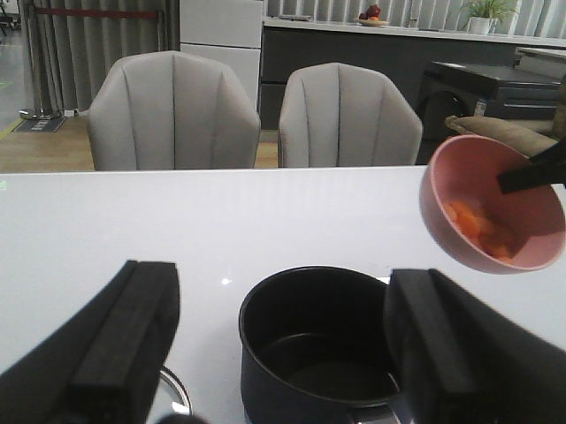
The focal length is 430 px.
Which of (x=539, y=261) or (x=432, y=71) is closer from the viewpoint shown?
(x=539, y=261)

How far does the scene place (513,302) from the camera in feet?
1.89

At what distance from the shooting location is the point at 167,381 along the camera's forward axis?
16.35 inches

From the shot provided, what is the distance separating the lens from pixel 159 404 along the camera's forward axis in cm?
39.7

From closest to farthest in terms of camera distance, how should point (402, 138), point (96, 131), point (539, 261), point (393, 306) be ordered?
point (393, 306), point (539, 261), point (96, 131), point (402, 138)

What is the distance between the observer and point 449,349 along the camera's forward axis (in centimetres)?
8.5

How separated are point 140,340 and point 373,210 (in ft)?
2.46

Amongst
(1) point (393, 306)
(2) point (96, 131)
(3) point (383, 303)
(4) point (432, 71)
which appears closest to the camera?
(1) point (393, 306)

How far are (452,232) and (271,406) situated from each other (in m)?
0.20

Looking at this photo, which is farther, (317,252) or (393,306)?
(317,252)

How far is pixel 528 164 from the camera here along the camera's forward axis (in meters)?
0.41

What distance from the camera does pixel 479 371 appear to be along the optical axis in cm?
7.9

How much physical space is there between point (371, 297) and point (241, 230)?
0.31 metres

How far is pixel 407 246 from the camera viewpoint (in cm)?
69.6

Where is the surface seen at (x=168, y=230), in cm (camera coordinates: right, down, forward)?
(-18.2, 6.0, 68.7)

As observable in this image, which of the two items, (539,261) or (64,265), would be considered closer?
(539,261)

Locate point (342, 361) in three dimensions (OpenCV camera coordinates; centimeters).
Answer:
(6.1, 17.5, 45.0)

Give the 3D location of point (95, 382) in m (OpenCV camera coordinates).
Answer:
(-0.030, 0.030, 0.070)

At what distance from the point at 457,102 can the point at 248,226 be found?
166.3 cm

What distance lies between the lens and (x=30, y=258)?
58.9cm

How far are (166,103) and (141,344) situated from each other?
1291mm

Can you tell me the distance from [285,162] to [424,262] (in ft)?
2.34

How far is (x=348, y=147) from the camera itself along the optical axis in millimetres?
1435
